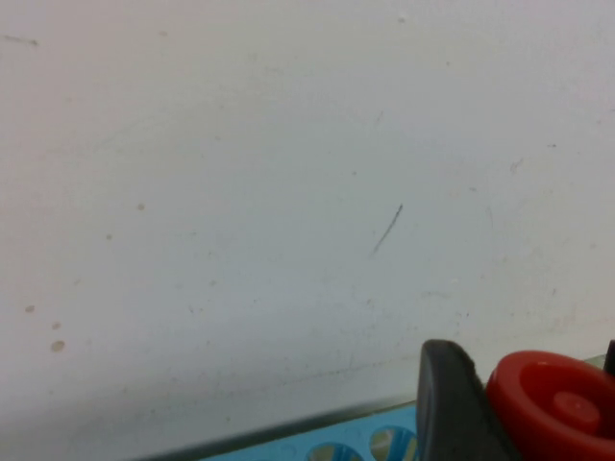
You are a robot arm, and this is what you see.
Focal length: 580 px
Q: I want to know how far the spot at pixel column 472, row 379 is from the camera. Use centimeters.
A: Approx. 9.6 centimeters.
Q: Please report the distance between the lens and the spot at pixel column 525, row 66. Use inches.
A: Approx. 10.4 inches.
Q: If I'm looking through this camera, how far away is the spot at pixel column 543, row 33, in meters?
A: Approx. 0.260 meters.
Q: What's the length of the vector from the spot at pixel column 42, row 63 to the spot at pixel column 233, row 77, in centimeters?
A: Approx. 6.4 centimeters.
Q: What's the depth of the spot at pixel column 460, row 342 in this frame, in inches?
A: Approx. 13.9 inches.
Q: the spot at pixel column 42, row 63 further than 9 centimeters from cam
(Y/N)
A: Y.
